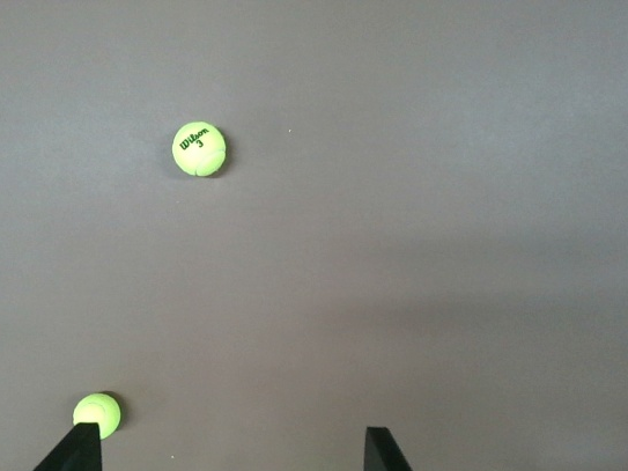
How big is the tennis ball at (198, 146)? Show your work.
True size ~ 6.6 cm
Opposite edges: (198, 122), (198, 175)
Size in the image = 175 - 122 = 53 px
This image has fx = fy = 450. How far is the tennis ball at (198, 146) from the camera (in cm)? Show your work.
Depth = focal length * true size / size in the image = 450 * 6.6 / 53 = 56.0 cm
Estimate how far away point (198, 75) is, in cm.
59.7
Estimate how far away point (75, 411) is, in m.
0.658
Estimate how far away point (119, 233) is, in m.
0.644
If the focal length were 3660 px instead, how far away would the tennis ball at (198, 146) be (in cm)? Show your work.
Depth = focal length * true size / size in the image = 3660 * 6.6 / 53 = 455.8 cm
